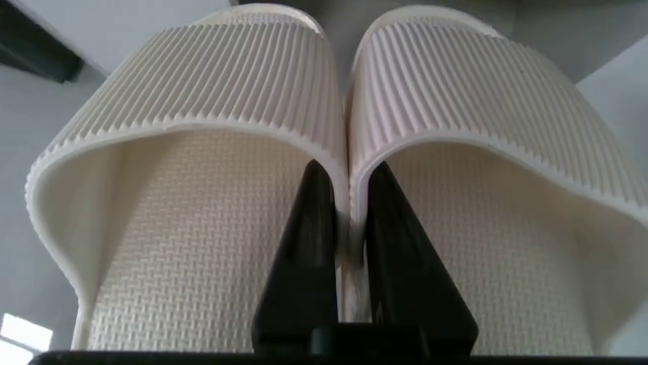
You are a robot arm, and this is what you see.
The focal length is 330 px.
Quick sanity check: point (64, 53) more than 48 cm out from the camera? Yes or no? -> yes
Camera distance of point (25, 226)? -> 62.2 cm
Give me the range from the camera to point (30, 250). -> 61.0 cm
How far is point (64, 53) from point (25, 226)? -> 34.0 cm
